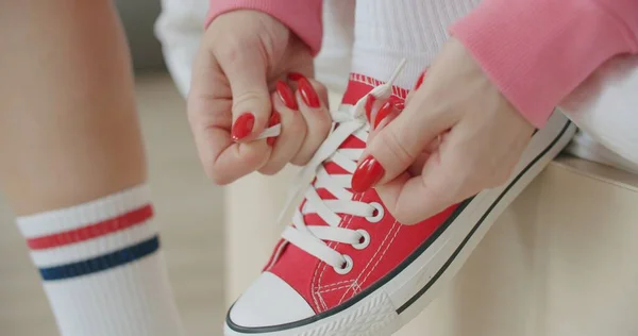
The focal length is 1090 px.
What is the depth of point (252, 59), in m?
0.763
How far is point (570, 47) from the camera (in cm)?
63.5
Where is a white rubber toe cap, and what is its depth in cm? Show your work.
Pixel: (269, 304)
Edge pixels: (231, 308), (305, 301)
Size in pixels = sqrt((305 - 231)**2 + (308 - 301)**2) = 74 px
True size ~ 5.0 cm
Depth = focal length * true size / size in pixels = 1090 * 5.0 / 74 = 73.6 cm
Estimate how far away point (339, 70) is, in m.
0.890
